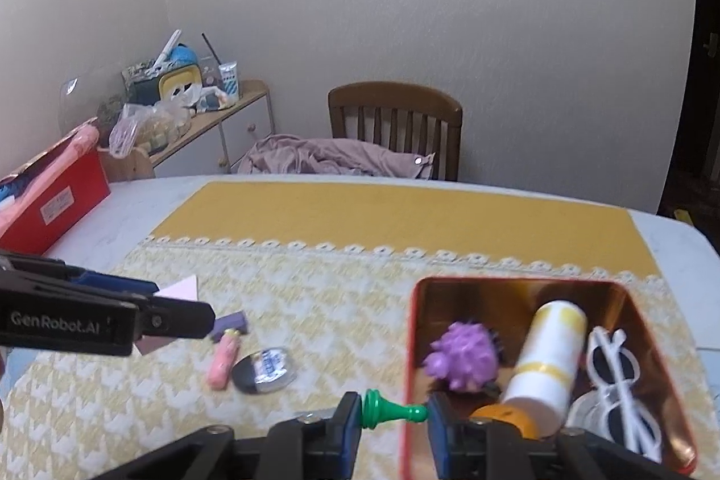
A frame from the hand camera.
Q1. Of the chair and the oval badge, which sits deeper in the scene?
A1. chair

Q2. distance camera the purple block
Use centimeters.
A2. 37.4

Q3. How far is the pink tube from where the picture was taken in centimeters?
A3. 33.9

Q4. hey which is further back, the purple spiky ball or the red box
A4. red box

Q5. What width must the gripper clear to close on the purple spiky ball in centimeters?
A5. 5.3

